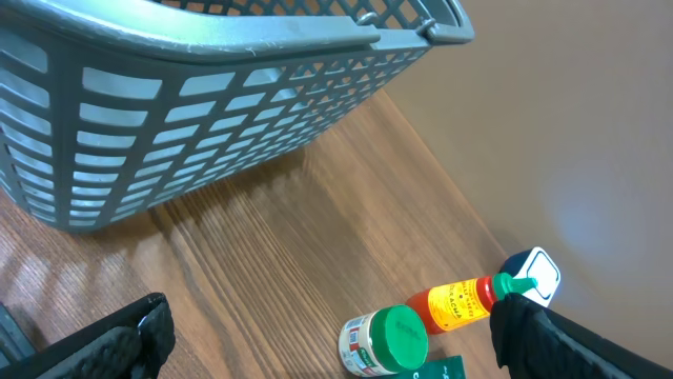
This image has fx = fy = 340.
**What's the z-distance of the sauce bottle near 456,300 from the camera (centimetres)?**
I'd say 43.8 centimetres.

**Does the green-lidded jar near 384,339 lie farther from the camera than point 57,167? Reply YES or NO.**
YES.

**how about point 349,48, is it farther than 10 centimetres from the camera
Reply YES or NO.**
YES.

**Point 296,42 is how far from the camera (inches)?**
6.1 inches or so.

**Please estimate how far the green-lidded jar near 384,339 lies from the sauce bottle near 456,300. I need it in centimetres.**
The distance is about 14.1 centimetres.

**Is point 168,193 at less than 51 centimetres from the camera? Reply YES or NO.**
YES.

